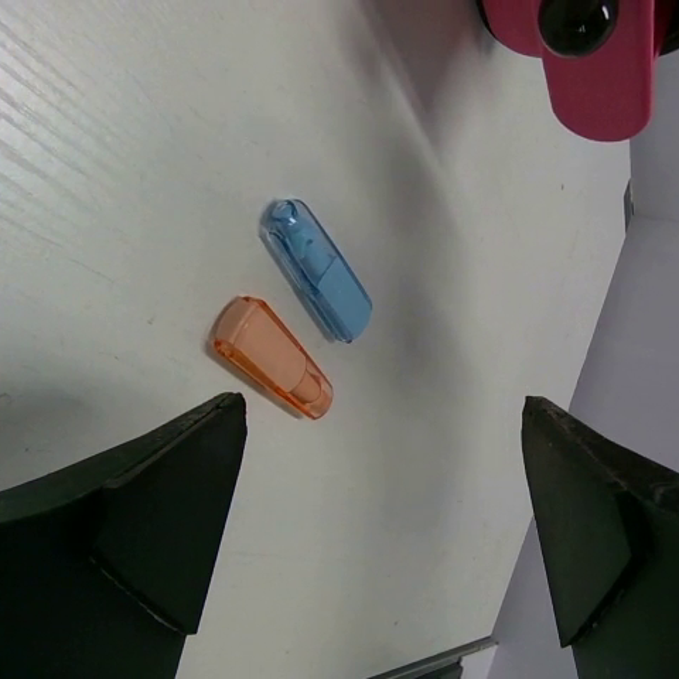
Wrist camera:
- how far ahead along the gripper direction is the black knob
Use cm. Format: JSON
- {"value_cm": 15}
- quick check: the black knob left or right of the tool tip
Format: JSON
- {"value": "right"}
